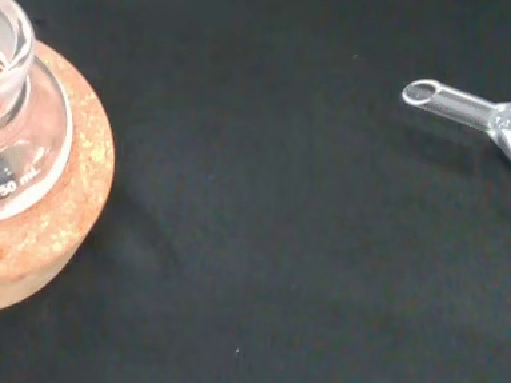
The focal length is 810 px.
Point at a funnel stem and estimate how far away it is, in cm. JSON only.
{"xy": [427, 95], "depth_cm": 31.4}
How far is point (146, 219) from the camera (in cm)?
25.5
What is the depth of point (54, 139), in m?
0.21
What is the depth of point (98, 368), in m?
0.23
